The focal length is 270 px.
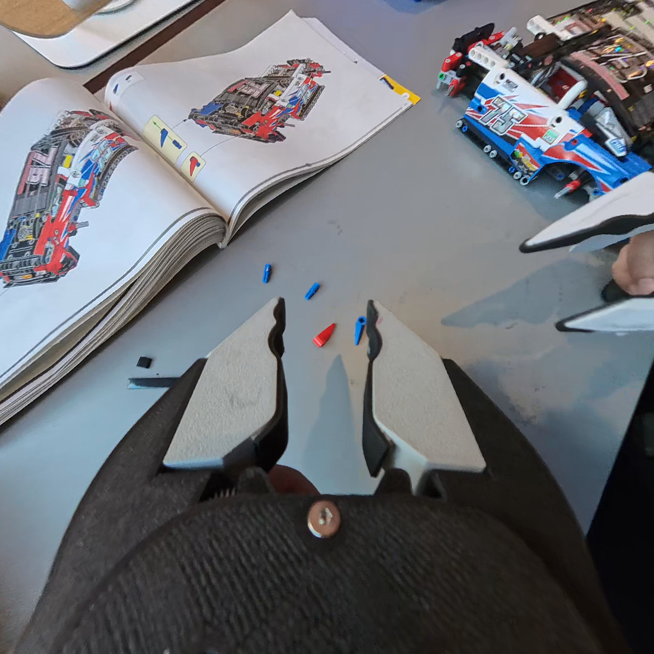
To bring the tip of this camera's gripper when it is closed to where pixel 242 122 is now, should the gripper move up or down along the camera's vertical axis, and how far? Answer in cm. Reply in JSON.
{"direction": "up", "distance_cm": 17.7}

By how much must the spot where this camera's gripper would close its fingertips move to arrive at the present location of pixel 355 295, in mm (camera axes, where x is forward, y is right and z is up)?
(80, 24, 11)

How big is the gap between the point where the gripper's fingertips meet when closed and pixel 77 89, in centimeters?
29.3

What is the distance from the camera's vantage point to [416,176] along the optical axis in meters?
0.269

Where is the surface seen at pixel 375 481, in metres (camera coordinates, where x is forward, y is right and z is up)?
(0.192, 0.034, -0.108)

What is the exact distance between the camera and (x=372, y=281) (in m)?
0.236

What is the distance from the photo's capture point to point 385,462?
73mm

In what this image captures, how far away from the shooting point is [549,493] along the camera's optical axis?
57 millimetres

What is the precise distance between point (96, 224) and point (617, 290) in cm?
40.3

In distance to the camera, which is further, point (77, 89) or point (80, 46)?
point (80, 46)

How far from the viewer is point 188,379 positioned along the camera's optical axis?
0.276ft

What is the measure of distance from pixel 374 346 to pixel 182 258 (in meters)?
0.179

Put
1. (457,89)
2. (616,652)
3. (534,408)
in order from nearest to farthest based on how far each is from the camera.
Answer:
(616,652) → (534,408) → (457,89)

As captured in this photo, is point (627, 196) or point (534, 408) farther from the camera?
point (534, 408)

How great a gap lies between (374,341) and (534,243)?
11.4 centimetres

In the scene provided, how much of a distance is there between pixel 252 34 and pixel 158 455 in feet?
1.505

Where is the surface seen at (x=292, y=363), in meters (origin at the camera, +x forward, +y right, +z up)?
(0.215, -0.027, -0.029)

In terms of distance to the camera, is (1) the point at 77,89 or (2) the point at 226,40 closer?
(1) the point at 77,89

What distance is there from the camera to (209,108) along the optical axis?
25.4 centimetres

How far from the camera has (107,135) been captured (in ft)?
0.697

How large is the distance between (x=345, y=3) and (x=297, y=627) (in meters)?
0.540

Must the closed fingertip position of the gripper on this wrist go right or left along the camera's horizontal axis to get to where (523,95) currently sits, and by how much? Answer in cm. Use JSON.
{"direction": "right", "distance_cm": 16.7}

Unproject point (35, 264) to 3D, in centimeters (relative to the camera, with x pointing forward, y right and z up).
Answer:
(20.8, -22.0, 4.7)

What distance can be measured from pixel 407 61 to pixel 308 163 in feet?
0.655

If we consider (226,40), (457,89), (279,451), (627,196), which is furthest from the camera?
(226,40)

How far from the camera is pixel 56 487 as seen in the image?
0.612ft

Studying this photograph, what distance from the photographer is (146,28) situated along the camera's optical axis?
12.74 inches
